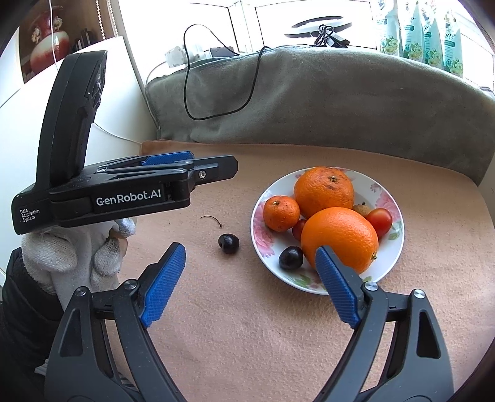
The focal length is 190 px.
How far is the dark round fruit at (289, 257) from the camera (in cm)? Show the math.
Actual size ≈ 2.2 cm
Edge pixels: (278, 257), (303, 257)
Size in the image = 303 - 278 = 25 px
Depth = focal length × actual size / size in the image = 190 × 2.2 / 25 = 16.7 cm
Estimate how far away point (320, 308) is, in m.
0.15
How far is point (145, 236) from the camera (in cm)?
27.3
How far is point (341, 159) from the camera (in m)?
0.29
